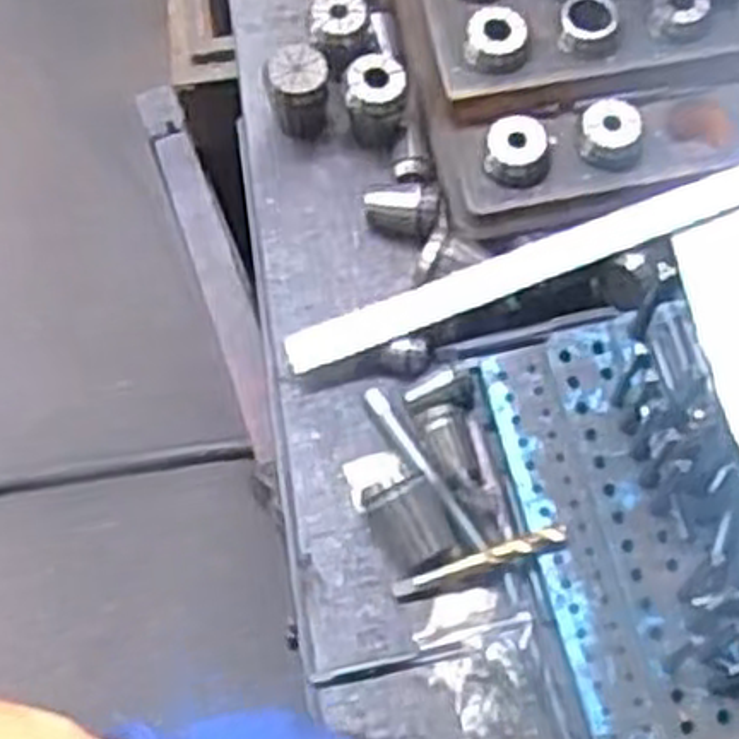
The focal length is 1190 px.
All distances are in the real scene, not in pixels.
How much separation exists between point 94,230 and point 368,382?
101.1cm

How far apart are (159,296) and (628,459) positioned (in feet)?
3.337

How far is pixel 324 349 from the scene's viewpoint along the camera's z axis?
54.2 centimetres

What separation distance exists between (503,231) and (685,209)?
8.3 cm

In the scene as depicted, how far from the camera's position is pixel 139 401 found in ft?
4.549

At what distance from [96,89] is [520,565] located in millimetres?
1216

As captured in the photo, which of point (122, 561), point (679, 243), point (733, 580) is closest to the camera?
point (733, 580)

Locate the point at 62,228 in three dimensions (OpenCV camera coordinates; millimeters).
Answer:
(-368, -169, 1485)

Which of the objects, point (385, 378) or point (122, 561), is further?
point (122, 561)

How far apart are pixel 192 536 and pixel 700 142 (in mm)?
933

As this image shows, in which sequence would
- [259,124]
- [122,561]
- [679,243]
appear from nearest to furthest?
[679,243], [259,124], [122,561]

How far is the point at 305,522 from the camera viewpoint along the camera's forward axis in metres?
0.529

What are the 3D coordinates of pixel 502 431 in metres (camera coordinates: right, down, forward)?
(0.060, 0.028, 0.530)

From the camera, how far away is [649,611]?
1.606ft

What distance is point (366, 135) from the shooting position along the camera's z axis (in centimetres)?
59.6

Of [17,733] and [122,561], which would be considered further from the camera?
[122,561]

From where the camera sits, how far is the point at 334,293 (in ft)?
1.863

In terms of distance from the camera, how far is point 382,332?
54.2 centimetres

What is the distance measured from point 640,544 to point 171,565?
0.948 metres

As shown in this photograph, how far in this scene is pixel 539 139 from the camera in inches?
21.73

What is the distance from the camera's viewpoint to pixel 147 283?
57.53 inches

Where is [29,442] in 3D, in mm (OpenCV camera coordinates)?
(-377, 82, 1364)

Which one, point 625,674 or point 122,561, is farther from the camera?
point 122,561
